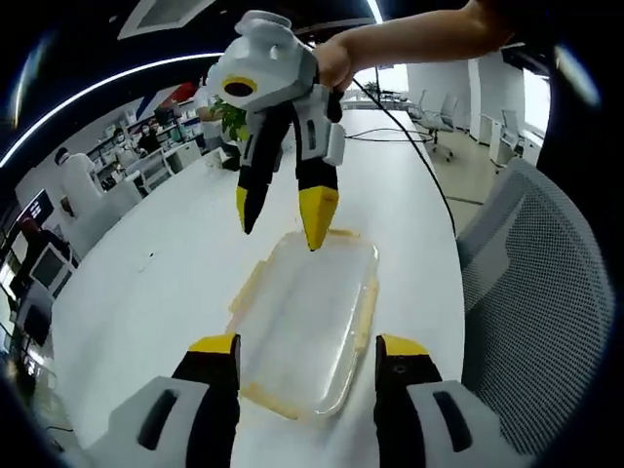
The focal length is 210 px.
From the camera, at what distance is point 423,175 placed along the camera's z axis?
0.437m

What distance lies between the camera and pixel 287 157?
668 mm

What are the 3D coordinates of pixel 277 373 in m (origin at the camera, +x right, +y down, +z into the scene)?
(-0.032, 0.135, 0.177)

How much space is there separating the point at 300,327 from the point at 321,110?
21.2 centimetres

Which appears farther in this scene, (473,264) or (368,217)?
(368,217)

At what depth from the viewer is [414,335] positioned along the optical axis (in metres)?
0.183

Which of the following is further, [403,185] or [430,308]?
[403,185]

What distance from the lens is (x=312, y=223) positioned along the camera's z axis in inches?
5.99

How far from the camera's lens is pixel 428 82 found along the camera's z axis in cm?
334.9

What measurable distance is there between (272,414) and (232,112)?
32.41 inches

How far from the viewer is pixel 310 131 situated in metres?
0.141

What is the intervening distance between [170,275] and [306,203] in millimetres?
317

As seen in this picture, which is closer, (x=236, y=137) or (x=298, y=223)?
(x=298, y=223)

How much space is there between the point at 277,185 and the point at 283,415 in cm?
47.4

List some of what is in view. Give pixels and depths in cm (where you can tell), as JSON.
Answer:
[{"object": "grey mesh chair", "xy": [542, 301]}, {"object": "white table", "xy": [166, 292], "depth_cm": 28.5}]

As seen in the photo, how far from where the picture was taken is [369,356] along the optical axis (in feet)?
0.588

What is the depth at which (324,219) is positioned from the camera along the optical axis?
152 millimetres

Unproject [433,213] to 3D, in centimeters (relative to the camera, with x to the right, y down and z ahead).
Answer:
(22.9, -5.1, 32.7)
